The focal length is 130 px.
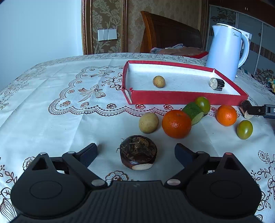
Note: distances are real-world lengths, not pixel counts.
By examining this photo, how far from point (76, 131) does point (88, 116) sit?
1.56 inches

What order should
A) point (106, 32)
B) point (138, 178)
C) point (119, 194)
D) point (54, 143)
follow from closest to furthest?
point (119, 194) → point (138, 178) → point (54, 143) → point (106, 32)

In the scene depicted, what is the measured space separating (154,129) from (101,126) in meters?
0.080

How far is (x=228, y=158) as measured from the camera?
0.248ft

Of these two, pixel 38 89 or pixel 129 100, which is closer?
pixel 129 100

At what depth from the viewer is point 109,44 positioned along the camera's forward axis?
0.913 metres

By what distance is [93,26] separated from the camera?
0.732 m

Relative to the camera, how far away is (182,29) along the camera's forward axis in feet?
4.900

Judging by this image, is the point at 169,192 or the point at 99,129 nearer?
the point at 169,192

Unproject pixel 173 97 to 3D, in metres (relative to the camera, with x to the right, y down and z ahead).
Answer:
(0.069, -0.032, 0.227)

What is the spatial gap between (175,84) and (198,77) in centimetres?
11.9

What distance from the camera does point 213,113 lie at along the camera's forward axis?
0.230 metres

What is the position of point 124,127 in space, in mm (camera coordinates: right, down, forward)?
(-17, 19, 192)

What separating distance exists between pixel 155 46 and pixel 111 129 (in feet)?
4.046

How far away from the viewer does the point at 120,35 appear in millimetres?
940

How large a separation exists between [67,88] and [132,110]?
18.7cm

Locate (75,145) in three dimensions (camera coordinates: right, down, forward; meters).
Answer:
(-0.081, 0.042, 0.155)

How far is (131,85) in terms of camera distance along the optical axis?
29.9cm

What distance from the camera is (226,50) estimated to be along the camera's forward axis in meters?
0.362

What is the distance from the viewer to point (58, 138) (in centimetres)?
16.2

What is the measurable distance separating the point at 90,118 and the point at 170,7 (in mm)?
1830

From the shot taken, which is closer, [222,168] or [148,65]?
[222,168]

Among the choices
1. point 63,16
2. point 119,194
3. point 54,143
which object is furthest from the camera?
point 63,16
